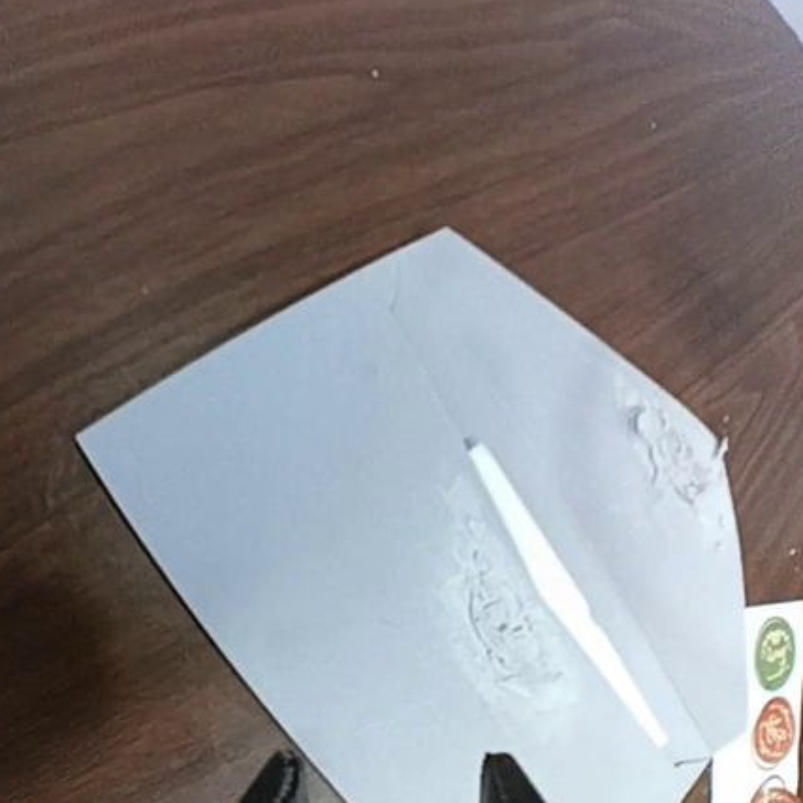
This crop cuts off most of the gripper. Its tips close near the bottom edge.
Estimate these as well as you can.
[INFO] the envelope @ (292,480) relative offset (hand frame): 0.027m left, 0.011m up and 0.086m forward
